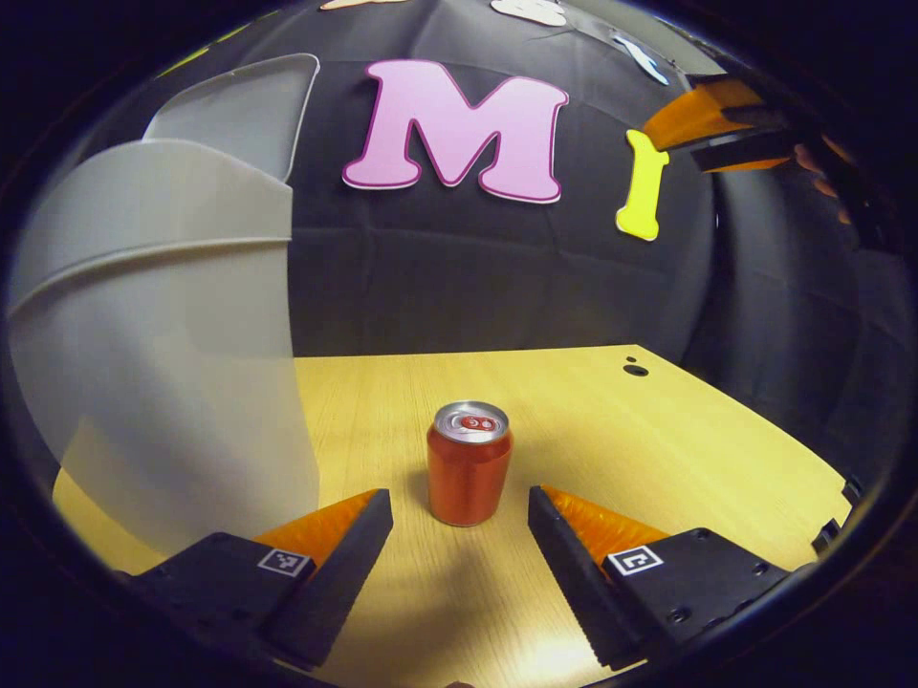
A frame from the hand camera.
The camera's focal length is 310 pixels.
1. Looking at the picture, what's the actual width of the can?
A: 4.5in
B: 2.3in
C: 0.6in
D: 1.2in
B
